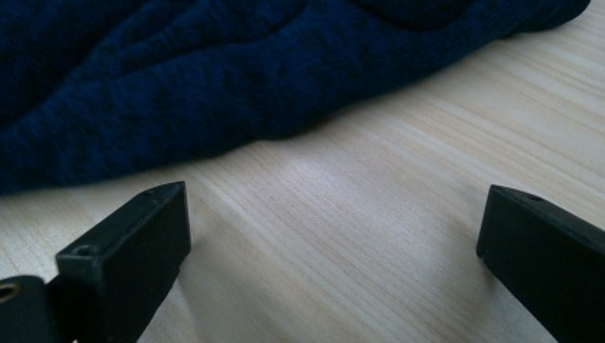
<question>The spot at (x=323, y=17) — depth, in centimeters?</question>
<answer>11.7 cm</answer>
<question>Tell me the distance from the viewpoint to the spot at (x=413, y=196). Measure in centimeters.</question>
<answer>10.8 cm</answer>
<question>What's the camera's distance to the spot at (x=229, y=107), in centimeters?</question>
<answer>11.3 cm</answer>
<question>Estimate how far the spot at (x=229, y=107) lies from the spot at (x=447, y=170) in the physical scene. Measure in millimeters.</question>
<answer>83 mm</answer>
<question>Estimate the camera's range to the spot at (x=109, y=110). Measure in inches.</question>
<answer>4.4 in</answer>
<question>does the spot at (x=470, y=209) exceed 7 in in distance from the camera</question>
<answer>No</answer>
